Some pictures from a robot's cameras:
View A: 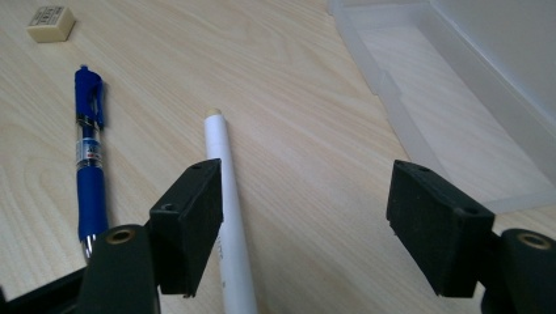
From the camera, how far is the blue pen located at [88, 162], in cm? ~14.5 centimeters
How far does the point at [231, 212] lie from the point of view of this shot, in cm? ~13.2 centimeters
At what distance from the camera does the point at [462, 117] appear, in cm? ~17.9 centimeters
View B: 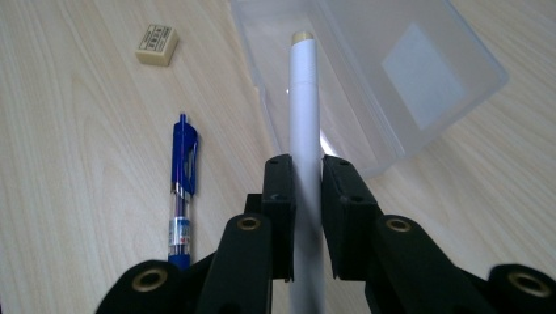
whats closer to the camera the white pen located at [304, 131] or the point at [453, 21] The white pen located at [304, 131]
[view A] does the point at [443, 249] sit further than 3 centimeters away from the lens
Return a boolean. True
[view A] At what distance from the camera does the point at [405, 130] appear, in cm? ~17.2 centimeters
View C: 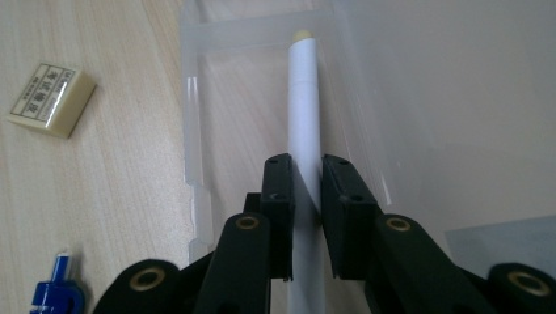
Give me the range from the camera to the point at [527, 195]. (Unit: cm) ~12.5 centimeters
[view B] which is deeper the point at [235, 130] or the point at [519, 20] The point at [519, 20]
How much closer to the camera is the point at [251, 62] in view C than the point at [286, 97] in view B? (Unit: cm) 7.0 centimeters
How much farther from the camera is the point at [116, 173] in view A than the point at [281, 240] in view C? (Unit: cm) 8.2 centimeters
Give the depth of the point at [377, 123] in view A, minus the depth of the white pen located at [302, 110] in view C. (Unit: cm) 7.8 centimeters
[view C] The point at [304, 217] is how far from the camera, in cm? ~8.8 centimeters
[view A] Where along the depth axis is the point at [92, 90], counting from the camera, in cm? ~18.0 centimeters
